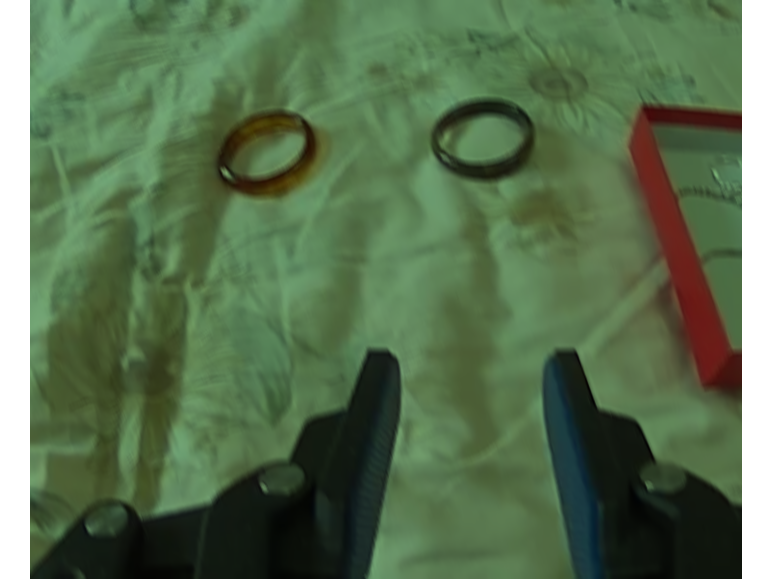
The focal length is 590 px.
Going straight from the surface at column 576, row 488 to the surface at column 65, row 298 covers 32.7cm.
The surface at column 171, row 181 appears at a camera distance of 39.1cm.
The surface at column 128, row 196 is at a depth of 38.4cm.
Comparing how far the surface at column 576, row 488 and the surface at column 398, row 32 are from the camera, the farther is the surface at column 398, row 32.
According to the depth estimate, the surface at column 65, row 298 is 32.2cm from the camera.
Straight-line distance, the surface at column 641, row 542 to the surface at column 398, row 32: 54.9cm.
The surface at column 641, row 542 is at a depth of 7.0cm.
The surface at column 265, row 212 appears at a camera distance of 39.5cm.
